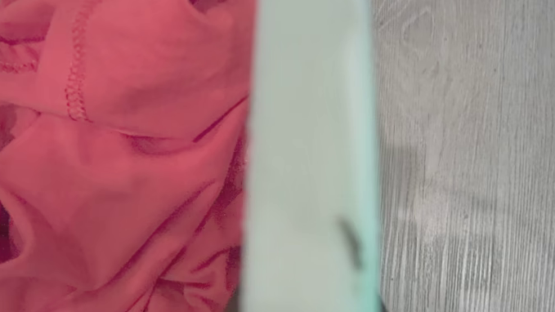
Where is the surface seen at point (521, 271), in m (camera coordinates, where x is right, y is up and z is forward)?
(0.201, -0.096, 0.318)

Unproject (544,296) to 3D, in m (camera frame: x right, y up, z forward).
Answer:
(0.219, -0.115, 0.312)

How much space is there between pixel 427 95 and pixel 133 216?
28.4 cm

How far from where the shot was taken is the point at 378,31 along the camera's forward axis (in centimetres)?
35.8

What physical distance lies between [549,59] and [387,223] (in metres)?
0.199

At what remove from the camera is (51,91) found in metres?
0.126

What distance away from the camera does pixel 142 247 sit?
6.07 inches

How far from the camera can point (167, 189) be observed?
0.455 ft

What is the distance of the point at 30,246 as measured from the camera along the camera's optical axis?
5.57 inches

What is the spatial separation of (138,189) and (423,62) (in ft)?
0.957

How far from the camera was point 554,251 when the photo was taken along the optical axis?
0.315 m

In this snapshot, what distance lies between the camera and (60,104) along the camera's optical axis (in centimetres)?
12.8

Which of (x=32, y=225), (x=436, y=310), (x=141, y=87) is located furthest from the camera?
(x=436, y=310)

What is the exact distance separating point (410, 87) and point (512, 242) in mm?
156

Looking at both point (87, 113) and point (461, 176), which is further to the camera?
point (461, 176)

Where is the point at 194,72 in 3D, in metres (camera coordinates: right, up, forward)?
(-0.025, 0.025, 0.124)

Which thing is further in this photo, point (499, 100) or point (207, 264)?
point (499, 100)

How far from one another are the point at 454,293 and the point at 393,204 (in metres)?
0.089

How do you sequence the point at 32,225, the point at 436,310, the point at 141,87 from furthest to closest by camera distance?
the point at 436,310, the point at 32,225, the point at 141,87

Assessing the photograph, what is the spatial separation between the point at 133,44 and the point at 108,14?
1.1 centimetres

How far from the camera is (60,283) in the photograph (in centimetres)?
15.3

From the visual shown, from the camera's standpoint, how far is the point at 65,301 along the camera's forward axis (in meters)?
0.159

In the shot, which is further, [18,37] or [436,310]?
[436,310]
